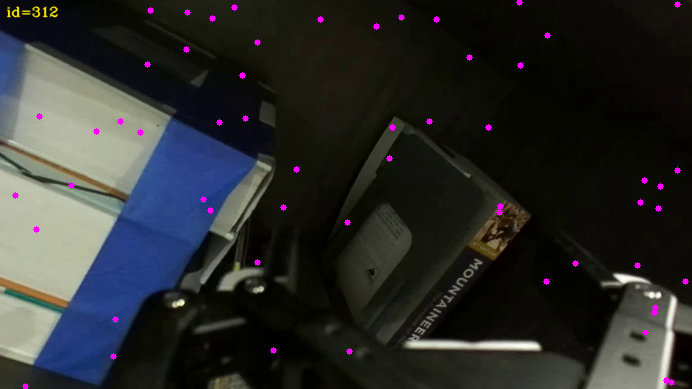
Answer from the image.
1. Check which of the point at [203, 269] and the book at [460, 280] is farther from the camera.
the book at [460, 280]
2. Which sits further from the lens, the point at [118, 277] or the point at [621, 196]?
the point at [621, 196]
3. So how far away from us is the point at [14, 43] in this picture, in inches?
8.5 inches
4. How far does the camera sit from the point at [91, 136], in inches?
9.3 inches
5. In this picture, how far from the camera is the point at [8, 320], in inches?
10.1 inches
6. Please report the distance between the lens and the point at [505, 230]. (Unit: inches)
15.5 inches
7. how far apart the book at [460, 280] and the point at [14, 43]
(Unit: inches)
14.4 inches
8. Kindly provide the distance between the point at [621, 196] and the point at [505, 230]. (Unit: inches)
3.7 inches
